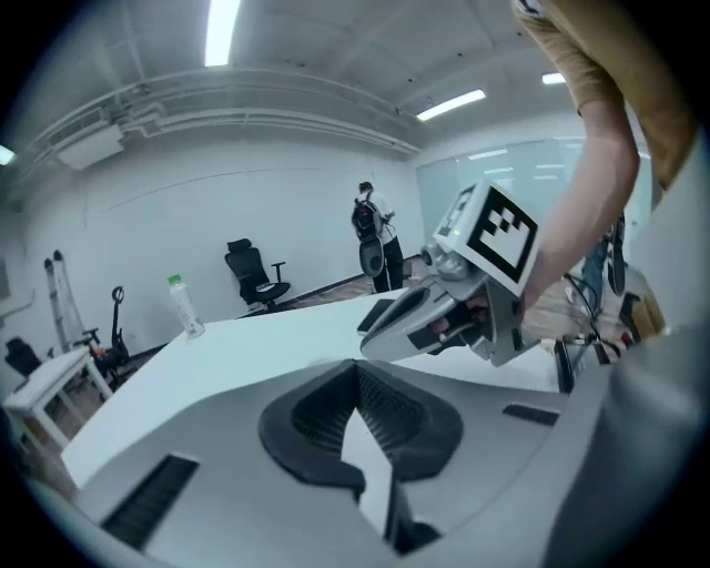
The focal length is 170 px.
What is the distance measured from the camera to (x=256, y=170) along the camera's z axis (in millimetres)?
2005

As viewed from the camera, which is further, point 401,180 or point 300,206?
point 401,180

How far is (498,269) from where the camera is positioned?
100 millimetres

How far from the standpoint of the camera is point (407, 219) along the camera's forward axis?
421.9 cm

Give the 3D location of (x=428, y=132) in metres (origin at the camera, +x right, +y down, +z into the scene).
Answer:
(1.851, -3.626, 3.047)

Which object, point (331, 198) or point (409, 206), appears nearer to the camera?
point (331, 198)

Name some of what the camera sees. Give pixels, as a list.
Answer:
- person [372, 239]

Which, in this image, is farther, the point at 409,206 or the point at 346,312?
the point at 409,206

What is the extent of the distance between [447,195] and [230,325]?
4424 millimetres

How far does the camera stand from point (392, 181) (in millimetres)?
3686

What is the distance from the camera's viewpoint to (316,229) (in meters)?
2.756

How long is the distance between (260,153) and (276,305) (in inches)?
94.08

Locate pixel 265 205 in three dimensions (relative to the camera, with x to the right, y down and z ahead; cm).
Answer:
(-129.8, -112.2, 219.6)

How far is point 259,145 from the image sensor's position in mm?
1933

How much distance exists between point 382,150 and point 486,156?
2.339 metres

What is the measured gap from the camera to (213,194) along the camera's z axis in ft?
5.646

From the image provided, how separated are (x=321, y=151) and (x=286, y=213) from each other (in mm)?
1385

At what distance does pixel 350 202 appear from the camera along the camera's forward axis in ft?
10.070
